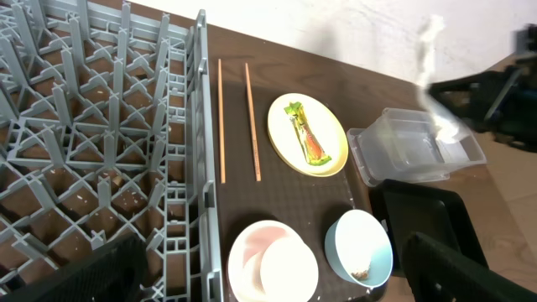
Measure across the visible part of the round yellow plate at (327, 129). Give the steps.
Physical size ≈ 18.6 cm
Opposite edges: (273, 102), (340, 169)
Size in pixels = sqrt((340 - 273)^2 + (169 - 102)^2) = 95 px
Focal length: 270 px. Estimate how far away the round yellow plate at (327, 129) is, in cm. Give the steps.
Distance from the camera = focal length * physical size / size in pixels = 270 * 18.6 / 95 = 52.9 cm
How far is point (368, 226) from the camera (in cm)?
47.7
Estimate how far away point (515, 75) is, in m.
0.295
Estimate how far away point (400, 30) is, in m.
0.678
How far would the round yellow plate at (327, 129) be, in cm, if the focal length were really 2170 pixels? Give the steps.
Distance from the camera = focal length * physical size / size in pixels = 2170 * 18.6 / 95 = 424.9 cm
